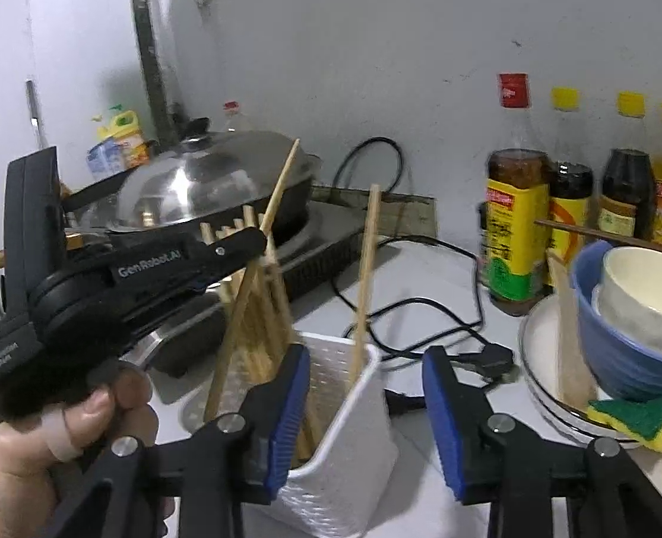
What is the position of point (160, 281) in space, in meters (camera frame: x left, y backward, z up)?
(0.073, -0.144, -0.006)

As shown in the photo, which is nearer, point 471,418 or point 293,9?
point 471,418

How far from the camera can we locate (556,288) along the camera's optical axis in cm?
30.2

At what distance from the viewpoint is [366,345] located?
0.223 m

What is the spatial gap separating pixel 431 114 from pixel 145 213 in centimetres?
41.1

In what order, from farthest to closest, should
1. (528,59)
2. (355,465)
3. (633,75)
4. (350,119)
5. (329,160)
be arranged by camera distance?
1. (329,160)
2. (350,119)
3. (528,59)
4. (633,75)
5. (355,465)

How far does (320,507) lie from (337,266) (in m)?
0.383

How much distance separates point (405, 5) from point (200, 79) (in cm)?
71.7

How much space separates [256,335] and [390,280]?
297mm

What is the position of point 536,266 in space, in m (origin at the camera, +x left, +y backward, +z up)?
(-0.219, -0.347, 0.001)

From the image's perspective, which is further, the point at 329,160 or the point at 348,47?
the point at 329,160

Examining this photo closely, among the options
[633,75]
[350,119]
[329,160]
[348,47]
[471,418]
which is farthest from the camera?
[329,160]

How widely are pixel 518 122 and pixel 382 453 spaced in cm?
31.7

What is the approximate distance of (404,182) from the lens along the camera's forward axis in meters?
0.576

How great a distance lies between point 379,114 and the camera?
0.546 m

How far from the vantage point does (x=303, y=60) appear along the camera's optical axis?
1.989ft

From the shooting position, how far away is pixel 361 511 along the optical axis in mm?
206

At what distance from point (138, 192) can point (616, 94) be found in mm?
590

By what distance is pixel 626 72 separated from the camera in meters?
0.254

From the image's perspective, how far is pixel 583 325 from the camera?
22.2cm

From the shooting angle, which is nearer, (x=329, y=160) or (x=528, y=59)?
(x=528, y=59)

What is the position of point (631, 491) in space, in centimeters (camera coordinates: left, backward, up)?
(-6.3, -4.7, -5.0)

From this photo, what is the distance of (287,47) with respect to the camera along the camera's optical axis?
2.017ft
